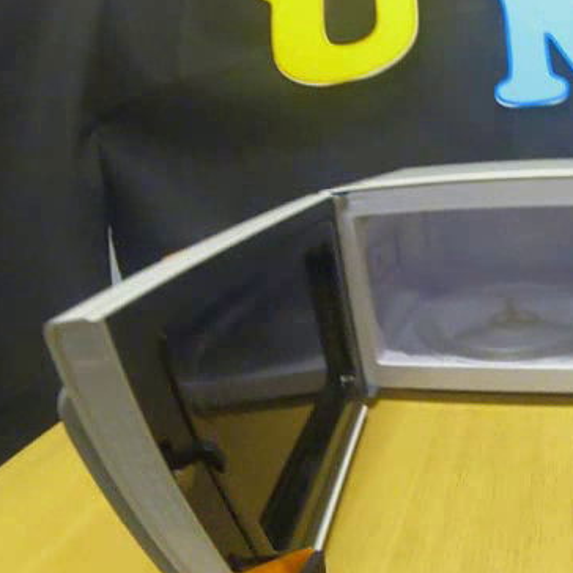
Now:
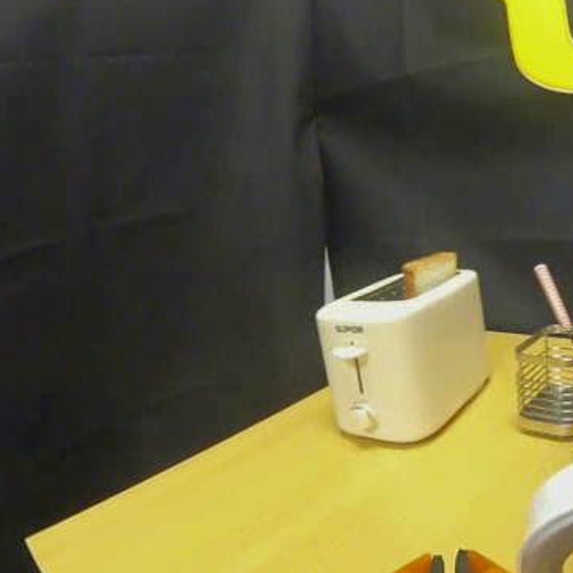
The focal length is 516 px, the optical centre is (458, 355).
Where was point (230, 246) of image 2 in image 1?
[24, 259]
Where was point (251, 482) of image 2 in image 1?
[60, 470]
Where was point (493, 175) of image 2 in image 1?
[251, 168]
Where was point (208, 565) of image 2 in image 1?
[37, 542]
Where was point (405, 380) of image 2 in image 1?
hidden
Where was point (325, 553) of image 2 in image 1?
hidden
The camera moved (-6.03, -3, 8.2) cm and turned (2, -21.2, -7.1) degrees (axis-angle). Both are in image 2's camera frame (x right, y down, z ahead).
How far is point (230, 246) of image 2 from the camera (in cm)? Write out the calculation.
In image 1: (24, 259)
Lens distortion: too large to triangulate
Depth by eye ≈ 85.7 cm
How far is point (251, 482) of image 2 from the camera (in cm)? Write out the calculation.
In image 1: (60, 470)
Lens distortion: too large to triangulate
Depth by eye ≈ 48.7 cm
